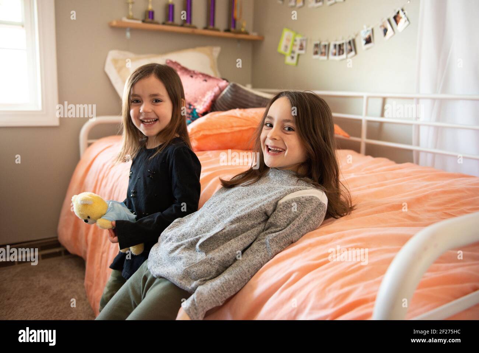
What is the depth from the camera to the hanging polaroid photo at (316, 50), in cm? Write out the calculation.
Opposite edges: (317, 41), (315, 58)
Real span parallel to the image plane ≈ 10.0 cm
Apparent span = sqrt((317 - 315)^2 + (58 - 41)^2) = 17 px
Focal length ≈ 420 px
Depth = focal length * real span / apparent span = 420 * 10.0 / 17 = 247.1 cm
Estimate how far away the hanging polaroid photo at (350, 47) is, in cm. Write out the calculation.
Opposite edges: (350, 38), (352, 57)
Real span parallel to the image plane ≈ 10.4 cm
Apparent span = sqrt((352 - 350)^2 + (57 - 38)^2) = 19 px
Depth = focal length * real span / apparent span = 420 * 10.4 / 19 = 229.9 cm
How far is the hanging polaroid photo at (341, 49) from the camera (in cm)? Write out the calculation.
Opposite edges: (340, 41), (341, 59)
Real span parallel to the image plane ≈ 10.3 cm
Apparent span = sqrt((341 - 340)^2 + (59 - 41)^2) = 18 px
Depth = focal length * real span / apparent span = 420 * 10.3 / 18 = 240.3 cm
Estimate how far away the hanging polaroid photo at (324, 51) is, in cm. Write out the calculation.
Opposite edges: (324, 41), (323, 59)
Real span parallel to the image plane ≈ 10.1 cm
Apparent span = sqrt((324 - 323)^2 + (59 - 41)^2) = 18 px
Depth = focal length * real span / apparent span = 420 * 10.1 / 18 = 235.7 cm
